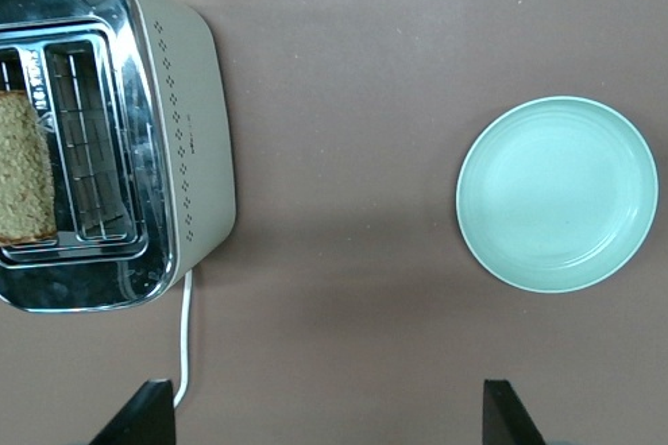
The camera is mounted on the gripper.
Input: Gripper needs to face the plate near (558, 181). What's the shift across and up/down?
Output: Right 8.2 inches, up 1.7 inches
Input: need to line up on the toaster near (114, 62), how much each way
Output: Left 6.3 inches, up 5.3 inches
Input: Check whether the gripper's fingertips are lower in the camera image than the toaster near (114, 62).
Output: Yes
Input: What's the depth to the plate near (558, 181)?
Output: ~21.0 inches
